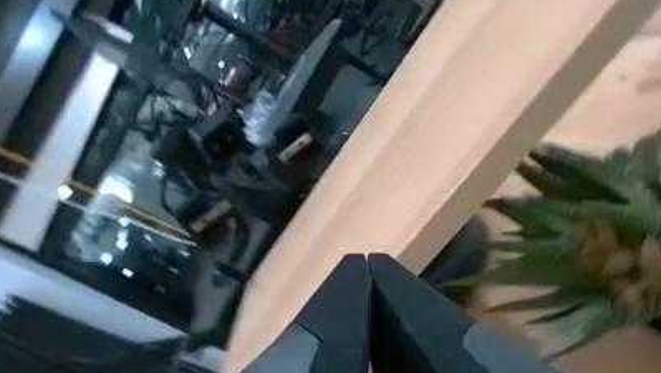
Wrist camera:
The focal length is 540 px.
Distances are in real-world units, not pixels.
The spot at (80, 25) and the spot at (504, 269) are 3.83 m apart.
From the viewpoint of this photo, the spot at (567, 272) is 0.20 m away.
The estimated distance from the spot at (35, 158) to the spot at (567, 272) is 3.97 m.
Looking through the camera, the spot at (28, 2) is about 3.40 m away.
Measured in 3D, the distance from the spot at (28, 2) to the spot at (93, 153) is 1.04 m.
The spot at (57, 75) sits 3.50 m from the camera.
